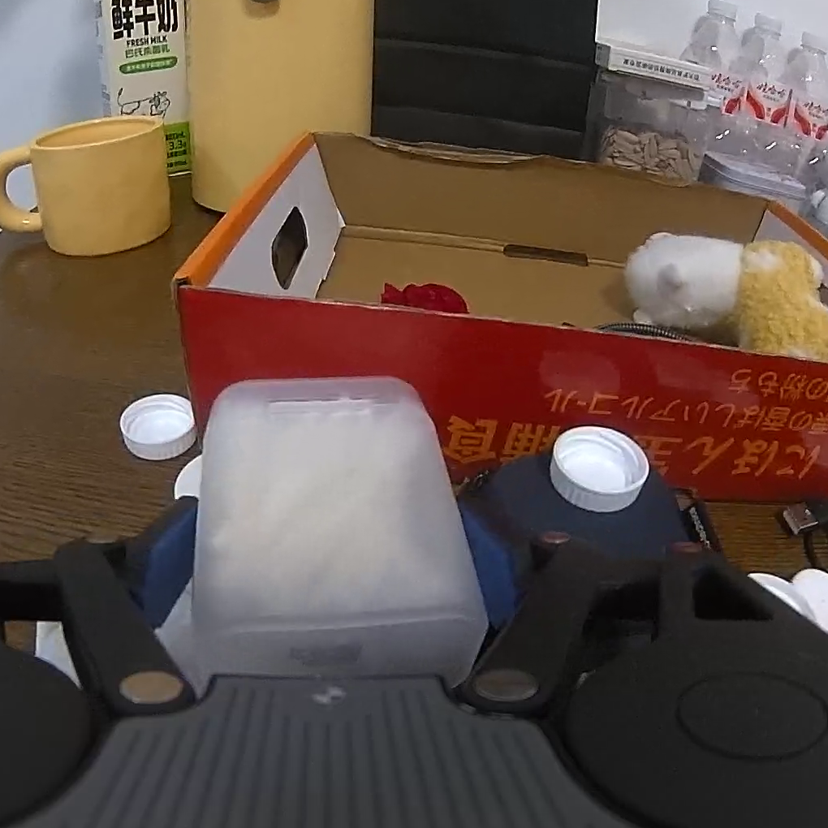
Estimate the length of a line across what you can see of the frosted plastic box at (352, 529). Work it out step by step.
Real size ≈ 5.6 cm
Endpoints: (196, 529), (463, 529)
Size in pixels = 463 − 196 = 267 px
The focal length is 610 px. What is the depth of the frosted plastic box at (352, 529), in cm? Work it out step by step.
Distance from the camera = focal length × real size / size in pixels = 610 × 5.6 / 267 = 12.8 cm
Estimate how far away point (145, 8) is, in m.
0.428
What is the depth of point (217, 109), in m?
0.388
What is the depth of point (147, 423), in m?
0.219
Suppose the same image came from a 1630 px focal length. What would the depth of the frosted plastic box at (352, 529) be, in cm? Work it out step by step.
Distance from the camera = focal length × real size / size in pixels = 1630 × 5.6 / 267 = 34.2 cm
